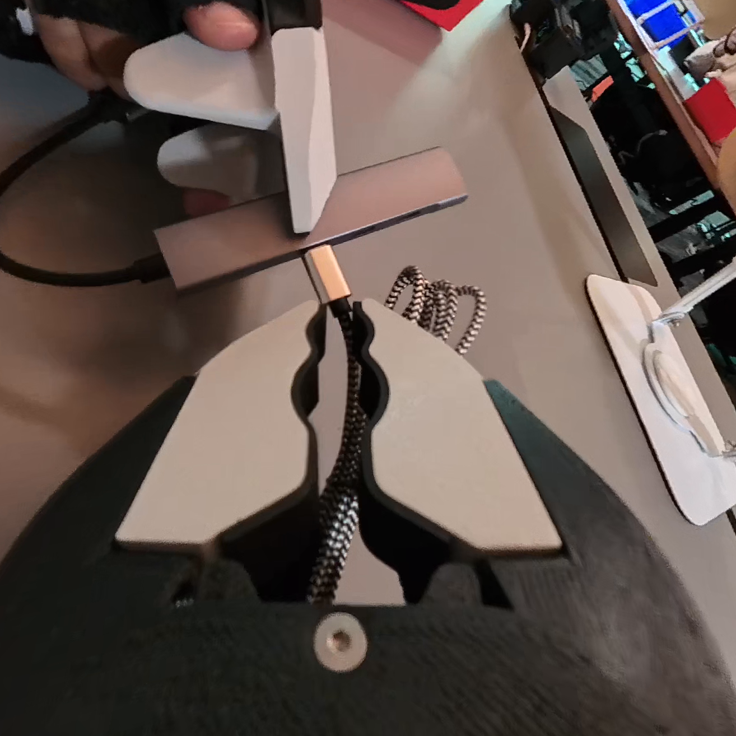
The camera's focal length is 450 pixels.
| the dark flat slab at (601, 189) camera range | 577 mm |
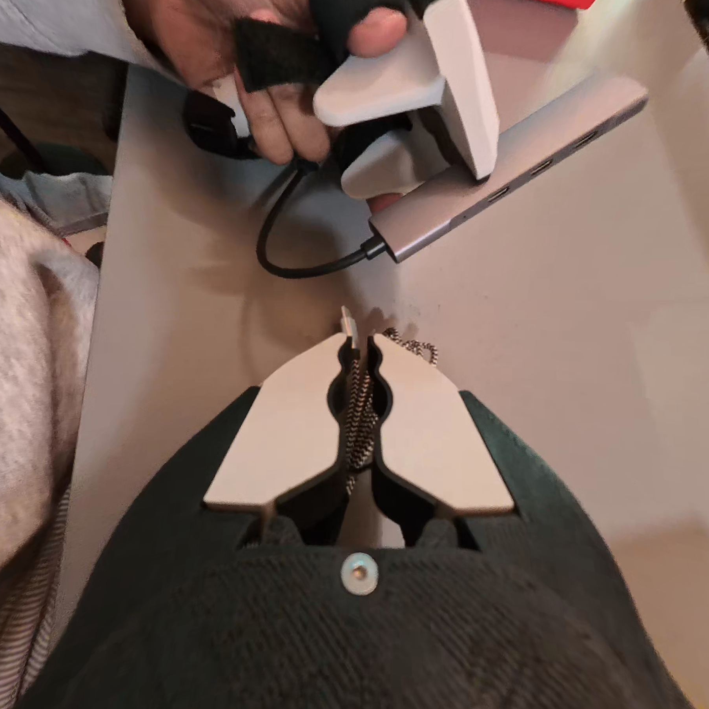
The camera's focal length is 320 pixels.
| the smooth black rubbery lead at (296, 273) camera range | 149 mm |
